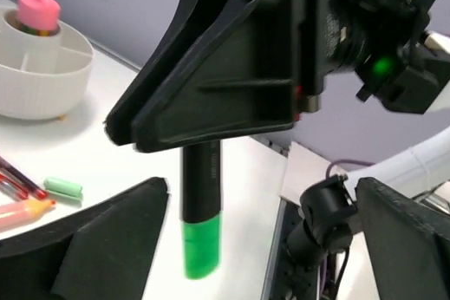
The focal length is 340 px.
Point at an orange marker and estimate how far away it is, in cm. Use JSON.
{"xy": [9, 215], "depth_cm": 35.5}
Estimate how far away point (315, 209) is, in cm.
45.3
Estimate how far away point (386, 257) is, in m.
0.112
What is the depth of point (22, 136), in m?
0.440
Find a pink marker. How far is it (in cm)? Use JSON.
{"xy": [39, 10], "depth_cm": 40.3}
